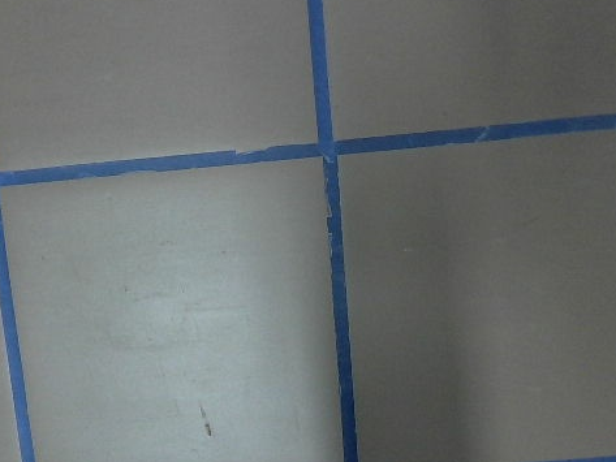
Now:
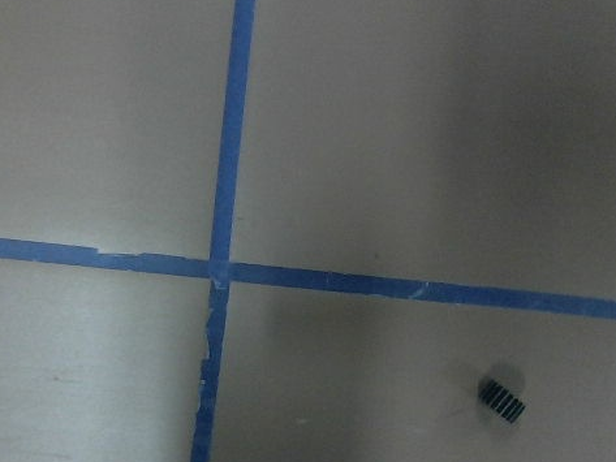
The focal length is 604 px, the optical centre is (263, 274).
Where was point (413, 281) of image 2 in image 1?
[477, 128]
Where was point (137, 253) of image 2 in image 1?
[265, 147]
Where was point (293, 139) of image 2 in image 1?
[366, 37]
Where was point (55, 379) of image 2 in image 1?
[222, 252]
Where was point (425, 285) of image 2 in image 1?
[486, 129]
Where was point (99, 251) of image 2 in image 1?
[237, 152]
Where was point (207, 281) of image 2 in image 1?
[320, 158]
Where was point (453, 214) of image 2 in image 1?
[499, 68]
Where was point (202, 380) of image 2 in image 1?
[330, 233]
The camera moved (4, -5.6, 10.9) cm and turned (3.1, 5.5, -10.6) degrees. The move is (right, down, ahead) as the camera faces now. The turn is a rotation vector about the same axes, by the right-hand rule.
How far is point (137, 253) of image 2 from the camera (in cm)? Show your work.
Match in image 1: (265, 147)
Lens distortion: small
Corrected for the turn = (265, 147) rotated by (-3.1, -5.5, 10.6) degrees = (228, 178)
Shift in x = 228 - 137 = 91 px
Pixels from centre = 228 - 263 = -35 px
Depth = (focal length * move right - pixels from centre * move ahead) / shift = (604 * 4 - (-35) * 10.9) / 91 = (2416 - (-381.5)) / 91 = 2797.5 / 91 = 30.7 cm
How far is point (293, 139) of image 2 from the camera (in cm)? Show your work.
Match in image 1: (366, 37)
Lens distortion: small
Corrected for the turn = (366, 37) rotated by (-3.1, -5.5, 10.6) degrees = (343, 94)
Shift in x = 343 - 293 = 50 px
Pixels from centre = 343 - 263 = 80 px
Depth = (focal length * move right - pixels from centre * move ahead) / shift = (604 * 4 - 80 * 10.9) / 50 = (2416 - 872) / 50 = 1544 / 50 = 30.9 cm
